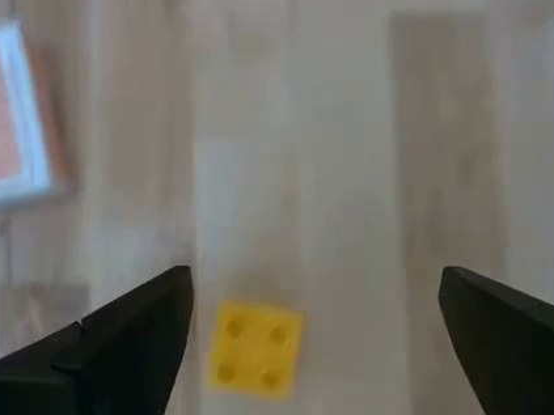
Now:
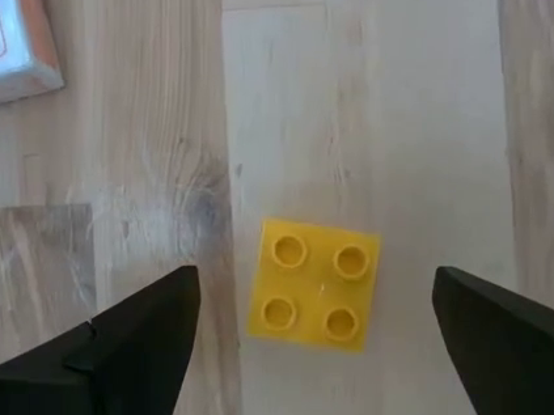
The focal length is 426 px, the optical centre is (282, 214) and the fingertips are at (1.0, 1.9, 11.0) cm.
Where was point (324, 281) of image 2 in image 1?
[260, 350]
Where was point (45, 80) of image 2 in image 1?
[58, 190]
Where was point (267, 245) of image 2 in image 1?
[221, 324]
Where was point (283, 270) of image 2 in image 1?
[232, 342]
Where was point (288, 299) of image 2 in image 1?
[235, 363]
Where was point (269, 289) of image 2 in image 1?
[221, 356]
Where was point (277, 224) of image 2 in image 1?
[229, 307]
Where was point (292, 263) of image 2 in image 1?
[238, 338]
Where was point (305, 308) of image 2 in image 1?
[247, 369]
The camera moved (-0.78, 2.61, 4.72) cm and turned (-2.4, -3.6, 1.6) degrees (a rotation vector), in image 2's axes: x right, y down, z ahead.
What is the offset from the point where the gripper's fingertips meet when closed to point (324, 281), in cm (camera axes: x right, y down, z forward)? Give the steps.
In image 1: (260, 350)
Lens distortion: small
Without the rotation = (260, 350) rotated by (2.4, 3.6, -1.6) degrees = (290, 331)
Shift in y = 331 - 281 = 50 px
Pixels from centre = 331 - 214 = 117 px
Depth = (focal length × move down - pixels from centre × move ahead) / shift = (426 × 2.61 - 117 × 4.72) / 50 = (1111.86 - 552.24) / 50 = 559.62 / 50 = 11.2 cm
Right of the camera = (x - centre x) × depth / focal length = (324 - 282) × 11.2 / 426 = 1.1 cm
Down from the camera = (y - centre y) × depth / focal length = (281 - 214) × 11.2 / 426 = 1.8 cm
Offset = (right, down, depth) - fingertips = (1.1, 1.8, 11.2) - (1.0, 1.9, 11.0) = (0.1, -0.1, 0.2) cm
If I closed now, would that point be between the fingertips? yes
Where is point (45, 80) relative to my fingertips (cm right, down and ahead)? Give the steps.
In image 1: (58, 190)
Lens distortion: small
Without the rotation = (58, 190) rotated by (2.4, 3.6, -1.6) degrees = (90, 179)
Shift in y = 179 - 80 = 99 px
Pixels from centre = 179 - 214 = -35 px
Depth = (focal length × move down - pixels from centre × move ahead) / shift = (426 × 2.61 - (-35) × 4.72) / 99 = (1111.86 - (-165.2)) / 99 = 1277.06 / 99 = 12.9 cm
Right of the camera = (x - centre x) × depth / focal length = (45 - 282) × 12.9 / 426 = -7.2 cm
Down from the camera = (y - centre y) × depth / focal length = (80 - 214) × 12.9 / 426 = -4.1 cm
Offset = (right, down, depth) - fingertips = (-7.2, -4.1, 12.9) - (1.0, 1.9, 11.0) = (-8.2, -6.0, 1.9) cm
If I closed now, would that point be between the fingertips? no
